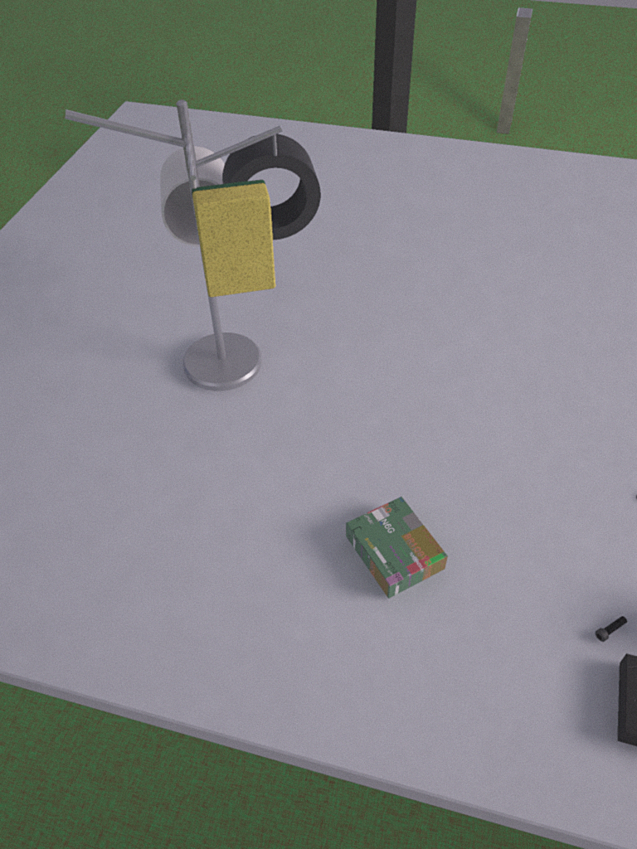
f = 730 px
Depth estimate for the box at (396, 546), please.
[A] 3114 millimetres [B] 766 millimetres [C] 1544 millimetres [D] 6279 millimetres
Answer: [B]
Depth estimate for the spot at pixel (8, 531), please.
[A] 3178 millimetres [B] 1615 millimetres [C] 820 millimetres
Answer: [C]
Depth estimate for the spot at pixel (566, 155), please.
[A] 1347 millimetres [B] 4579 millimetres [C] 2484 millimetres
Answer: [A]
